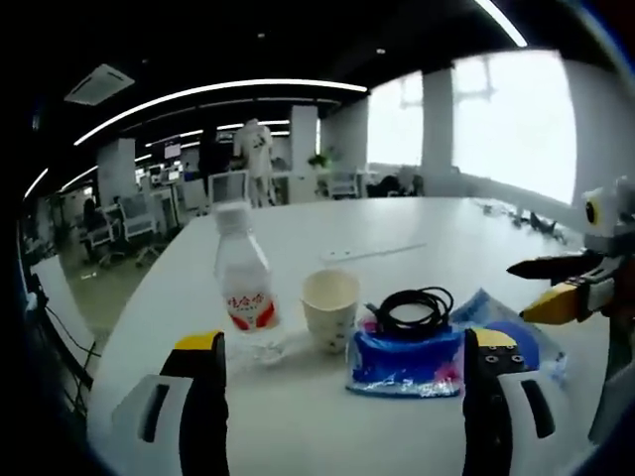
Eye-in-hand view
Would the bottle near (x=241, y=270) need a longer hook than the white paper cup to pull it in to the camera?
No
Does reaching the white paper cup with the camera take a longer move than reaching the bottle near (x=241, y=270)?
Yes
